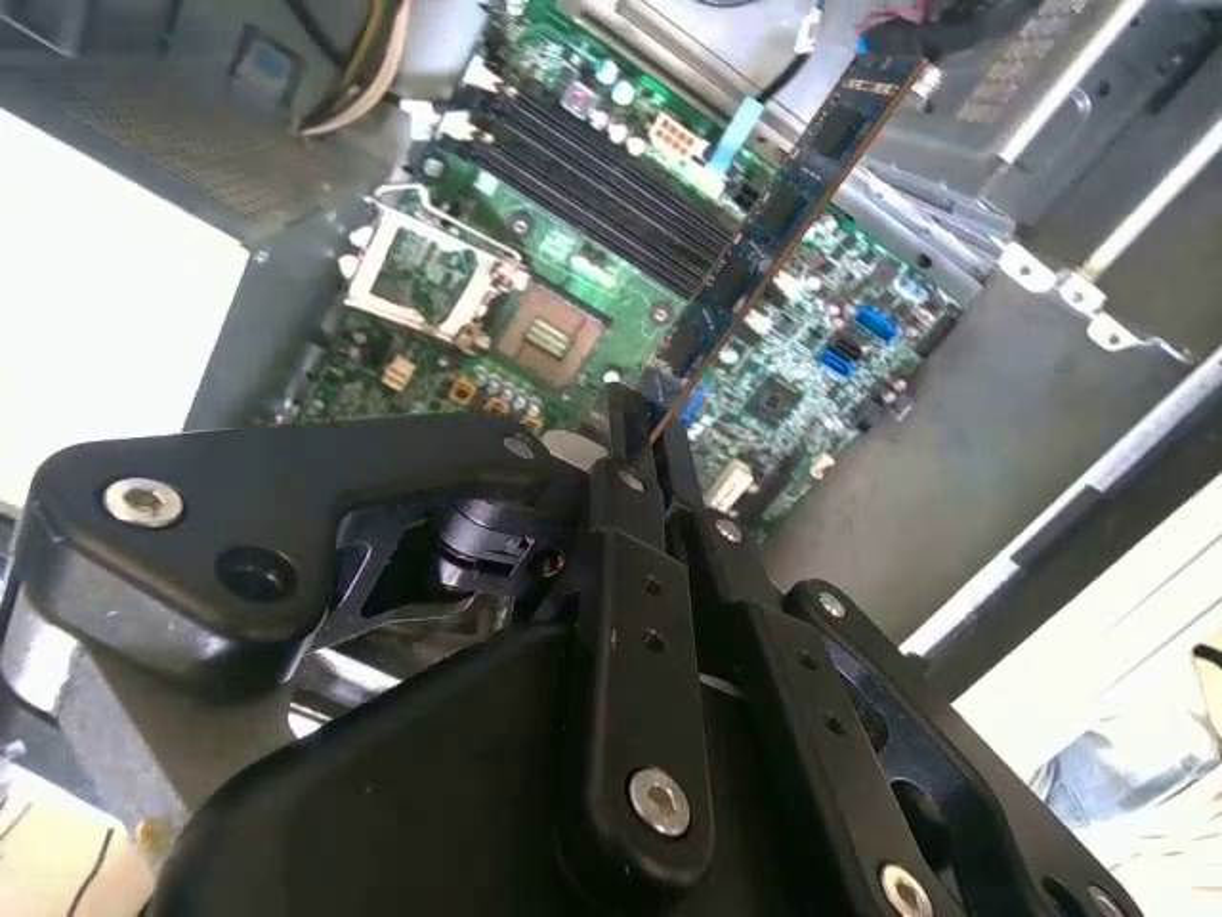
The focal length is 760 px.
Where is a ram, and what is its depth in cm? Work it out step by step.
Pixel: (793, 213)
Edge pixels: (675, 373), (894, 55)
Size in pixels = sqrt((894 - 675)^2 + (373 - 55)^2) = 386 px
Physical size ≈ 6.9 cm
Depth = focal length * physical size / size in pixels = 760 * 6.9 / 386 = 13.6 cm
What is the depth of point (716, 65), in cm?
31.7
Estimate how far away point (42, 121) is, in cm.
18.9
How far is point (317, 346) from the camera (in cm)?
36.3
